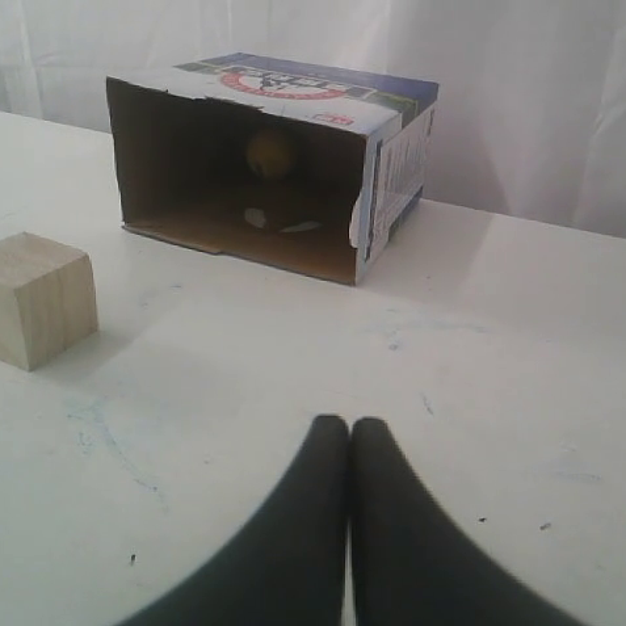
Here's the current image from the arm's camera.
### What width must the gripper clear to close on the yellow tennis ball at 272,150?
55 millimetres

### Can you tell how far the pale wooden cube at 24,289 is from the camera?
402 millimetres

